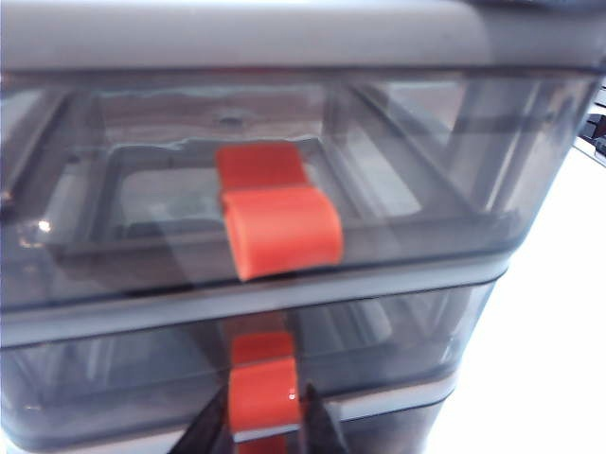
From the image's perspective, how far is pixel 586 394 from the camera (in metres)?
0.190

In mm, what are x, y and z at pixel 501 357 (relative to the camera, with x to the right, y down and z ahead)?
(90, 61, 204)

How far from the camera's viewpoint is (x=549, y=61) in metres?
0.077

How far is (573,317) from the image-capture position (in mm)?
228

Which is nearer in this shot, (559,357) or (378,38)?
(378,38)

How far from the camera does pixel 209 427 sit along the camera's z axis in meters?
0.080

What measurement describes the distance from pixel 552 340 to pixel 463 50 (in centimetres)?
19.2

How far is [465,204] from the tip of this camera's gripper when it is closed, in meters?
0.062

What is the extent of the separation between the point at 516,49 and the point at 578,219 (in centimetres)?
28.0

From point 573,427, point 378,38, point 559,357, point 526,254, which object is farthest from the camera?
point 526,254

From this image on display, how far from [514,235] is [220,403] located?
7.7cm

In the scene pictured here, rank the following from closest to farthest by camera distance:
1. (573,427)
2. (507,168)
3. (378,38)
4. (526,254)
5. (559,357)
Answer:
(378,38), (507,168), (573,427), (559,357), (526,254)

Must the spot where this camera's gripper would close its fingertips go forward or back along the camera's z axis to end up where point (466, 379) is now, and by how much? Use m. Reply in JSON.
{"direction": "forward", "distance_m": 0.098}

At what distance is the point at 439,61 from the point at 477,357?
167 mm

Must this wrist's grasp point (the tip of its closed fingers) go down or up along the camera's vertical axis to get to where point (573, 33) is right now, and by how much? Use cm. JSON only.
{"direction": "up", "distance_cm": 7.1}

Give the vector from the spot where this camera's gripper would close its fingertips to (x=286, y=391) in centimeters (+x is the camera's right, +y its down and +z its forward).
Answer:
(0.4, 0.0, 0.4)

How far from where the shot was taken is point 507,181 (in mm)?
97

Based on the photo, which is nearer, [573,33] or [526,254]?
[573,33]

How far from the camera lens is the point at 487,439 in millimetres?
171

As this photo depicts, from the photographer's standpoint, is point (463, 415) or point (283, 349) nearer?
point (283, 349)

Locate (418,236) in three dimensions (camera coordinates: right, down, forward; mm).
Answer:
(25, 2, 99)

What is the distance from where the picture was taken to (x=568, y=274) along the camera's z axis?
10.12 inches

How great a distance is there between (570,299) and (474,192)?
0.184 metres

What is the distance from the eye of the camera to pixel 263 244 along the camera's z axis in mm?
69

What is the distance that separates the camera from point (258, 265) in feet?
0.231

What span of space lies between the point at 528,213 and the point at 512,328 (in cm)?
13.9

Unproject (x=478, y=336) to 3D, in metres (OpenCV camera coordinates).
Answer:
(0.083, 0.054, 0.214)
